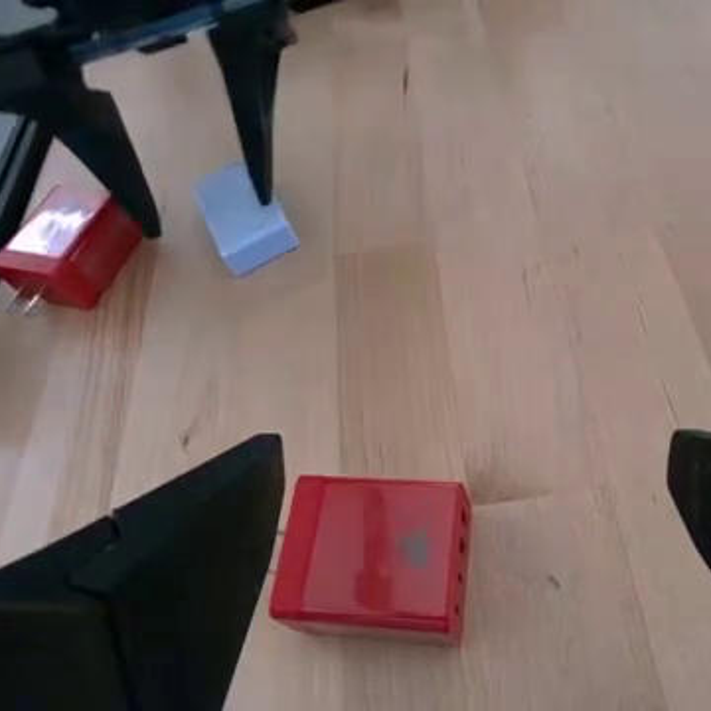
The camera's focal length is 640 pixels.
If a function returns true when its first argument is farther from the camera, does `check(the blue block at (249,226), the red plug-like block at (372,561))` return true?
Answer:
Yes
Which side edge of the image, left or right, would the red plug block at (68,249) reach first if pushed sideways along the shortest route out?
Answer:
Left
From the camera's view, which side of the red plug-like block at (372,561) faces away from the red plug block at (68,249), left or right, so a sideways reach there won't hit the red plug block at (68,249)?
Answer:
Right
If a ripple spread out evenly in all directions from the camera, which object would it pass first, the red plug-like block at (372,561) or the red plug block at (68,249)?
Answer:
The red plug-like block
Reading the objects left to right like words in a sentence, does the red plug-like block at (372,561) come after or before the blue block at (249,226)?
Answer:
After
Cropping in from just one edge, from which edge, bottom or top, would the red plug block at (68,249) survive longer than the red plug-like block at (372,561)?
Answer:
Bottom
